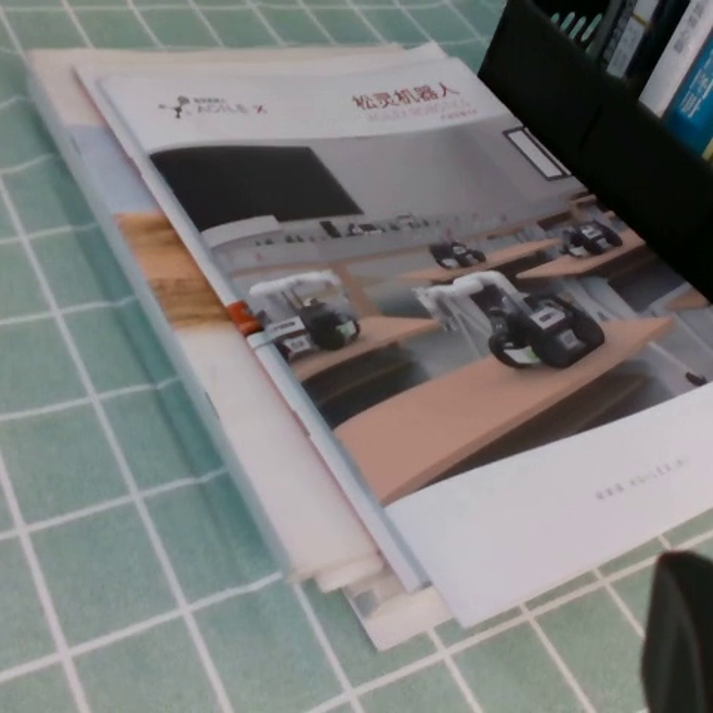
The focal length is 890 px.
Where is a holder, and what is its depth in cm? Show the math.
Position in the image: (660, 178)
Opposite edges: (632, 228), (698, 156)
Span in pixels = sqrt((698 - 632)^2 + (228 - 156)^2) = 98 px
Physical span ≈ 5.1 cm
Depth = focal length * physical span / span in pixels = 890 * 5.1 / 98 = 46.3 cm
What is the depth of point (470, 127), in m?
0.486
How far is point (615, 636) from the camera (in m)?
0.329
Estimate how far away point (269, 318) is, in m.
0.347
